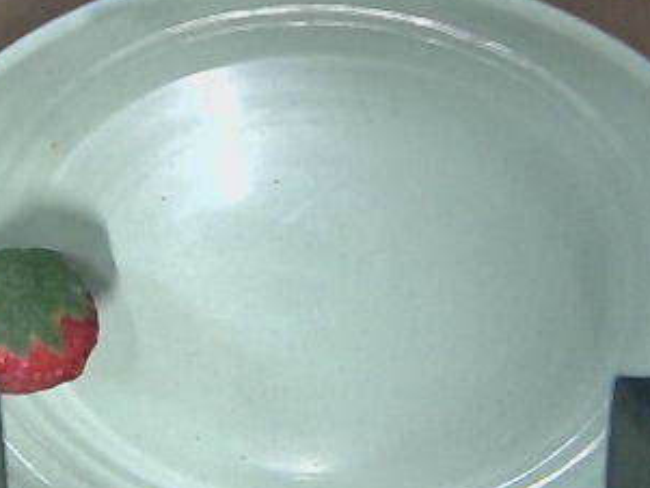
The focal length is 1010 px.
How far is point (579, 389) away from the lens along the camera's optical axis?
24.5 centimetres

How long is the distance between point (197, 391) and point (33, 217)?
0.209 feet

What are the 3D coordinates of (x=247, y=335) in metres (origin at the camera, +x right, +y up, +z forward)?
(-0.019, -0.022, 0.242)

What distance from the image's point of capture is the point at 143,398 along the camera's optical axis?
0.25 m

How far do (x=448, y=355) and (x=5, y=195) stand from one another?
4.26 inches

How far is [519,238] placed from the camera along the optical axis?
0.22m

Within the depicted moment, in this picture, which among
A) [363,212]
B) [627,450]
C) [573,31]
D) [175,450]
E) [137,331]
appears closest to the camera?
[627,450]

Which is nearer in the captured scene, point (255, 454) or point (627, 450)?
point (627, 450)

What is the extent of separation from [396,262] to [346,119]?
3.9 centimetres

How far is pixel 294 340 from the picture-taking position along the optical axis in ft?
0.79

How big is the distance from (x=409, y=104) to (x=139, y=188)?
2.39 inches

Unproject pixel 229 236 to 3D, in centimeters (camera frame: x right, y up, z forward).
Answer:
(-2.1, 0.2, 22.4)

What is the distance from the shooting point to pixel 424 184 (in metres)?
0.21

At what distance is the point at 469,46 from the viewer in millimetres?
184

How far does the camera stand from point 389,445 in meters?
0.26

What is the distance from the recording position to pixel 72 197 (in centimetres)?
21.6

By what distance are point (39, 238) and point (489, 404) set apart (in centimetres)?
11.4

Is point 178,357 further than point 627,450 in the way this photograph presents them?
Yes

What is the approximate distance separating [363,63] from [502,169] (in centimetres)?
3.9

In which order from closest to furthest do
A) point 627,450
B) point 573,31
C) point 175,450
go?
1. point 627,450
2. point 573,31
3. point 175,450

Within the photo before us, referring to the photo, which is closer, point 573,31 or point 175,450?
point 573,31

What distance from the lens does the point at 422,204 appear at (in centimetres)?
21.7

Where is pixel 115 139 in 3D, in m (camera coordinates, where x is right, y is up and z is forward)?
(-0.043, 0.022, 0.205)
